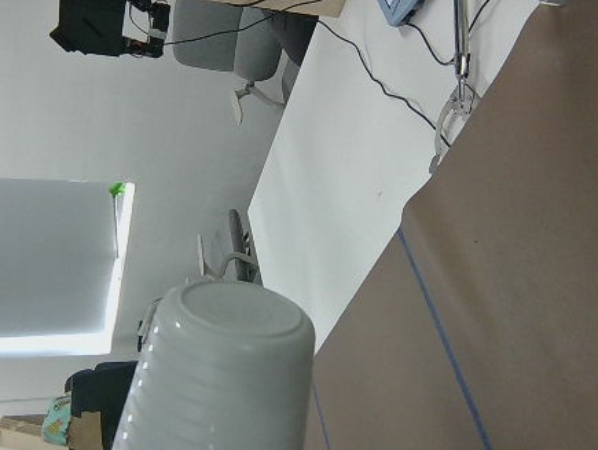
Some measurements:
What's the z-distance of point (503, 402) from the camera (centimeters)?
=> 66.9 centimeters.
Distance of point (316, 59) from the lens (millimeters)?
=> 1398 millimeters.
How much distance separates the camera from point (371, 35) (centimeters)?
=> 115.9 centimeters.
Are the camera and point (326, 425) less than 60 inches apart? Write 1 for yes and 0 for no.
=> 1
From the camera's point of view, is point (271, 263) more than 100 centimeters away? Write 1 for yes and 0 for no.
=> 1
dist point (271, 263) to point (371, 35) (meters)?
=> 0.708 meters.
